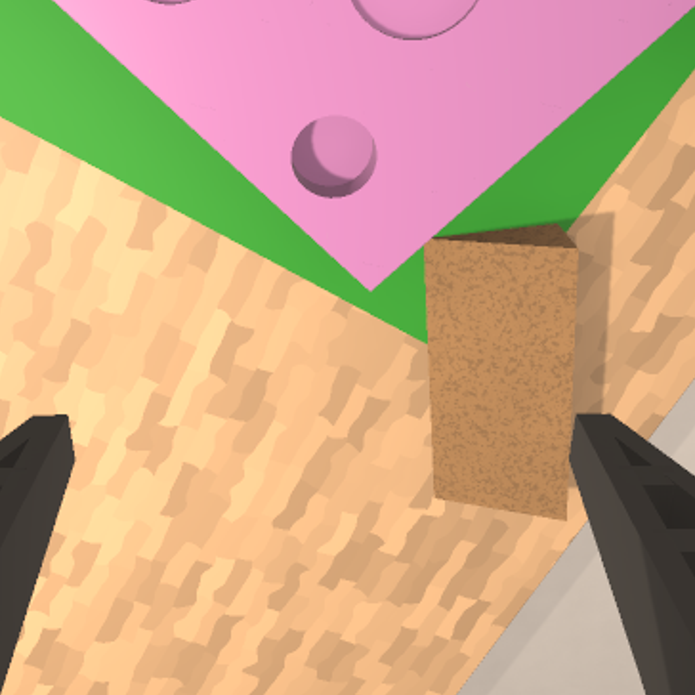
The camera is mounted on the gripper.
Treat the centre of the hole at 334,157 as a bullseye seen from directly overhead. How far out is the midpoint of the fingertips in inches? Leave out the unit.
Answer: 1.9
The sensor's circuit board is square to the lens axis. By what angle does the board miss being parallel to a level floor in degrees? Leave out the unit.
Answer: 31
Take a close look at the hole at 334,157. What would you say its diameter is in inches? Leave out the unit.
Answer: 1.3
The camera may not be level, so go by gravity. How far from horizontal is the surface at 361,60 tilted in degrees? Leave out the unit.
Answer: 0
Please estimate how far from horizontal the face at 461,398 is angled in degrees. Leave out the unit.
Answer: 25
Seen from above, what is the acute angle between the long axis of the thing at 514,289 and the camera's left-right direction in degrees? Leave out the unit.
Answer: 86
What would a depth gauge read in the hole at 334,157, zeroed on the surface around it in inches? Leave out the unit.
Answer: 0.6
